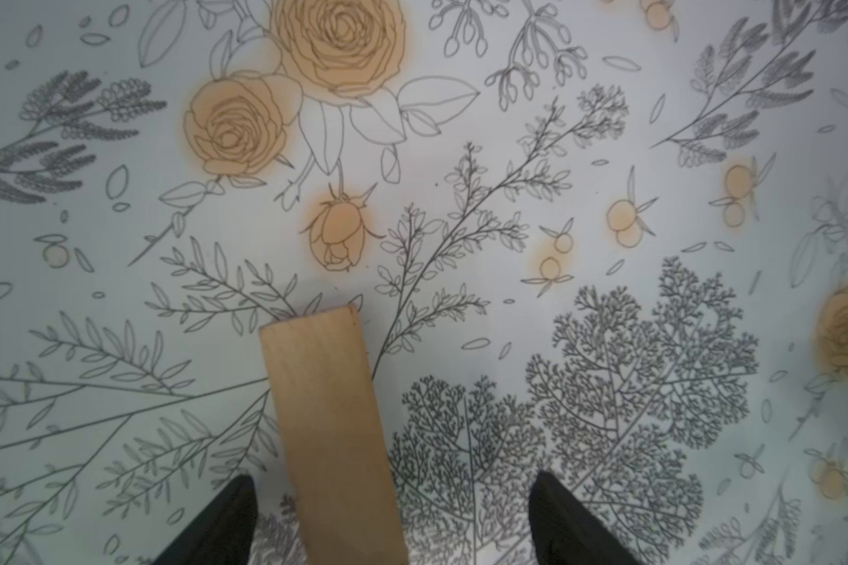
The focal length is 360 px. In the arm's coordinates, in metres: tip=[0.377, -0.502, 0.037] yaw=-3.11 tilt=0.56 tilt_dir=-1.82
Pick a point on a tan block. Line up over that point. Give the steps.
Tan block: at (338, 452)
Spot straight below the gripper: (387, 490)
Gap right in the picture ≈ -0.013 m
Gap up in the picture ≈ 0.011 m
Picture right, in the arm's axes = (cos(yaw), sin(yaw)) = (cos(-3.11), sin(-3.11)) = (-1.000, -0.032)
Picture up, in the arm's axes = (-sin(yaw), cos(yaw)) = (0.032, -1.000)
Move = gap right × picture right + gap up × picture up = -0.013 × (-1.000, -0.032) + 0.011 × (0.032, -1.000) = (0.013, -0.011) m
New position = tip + move = (0.377, -0.502) + (0.013, -0.011) = (0.390, -0.513) m
Distance to move = √(0.013² + (-0.011)²) = 0.017 m
Lined up already (within 0.02 m)? 0.017 < 0.02, so yes
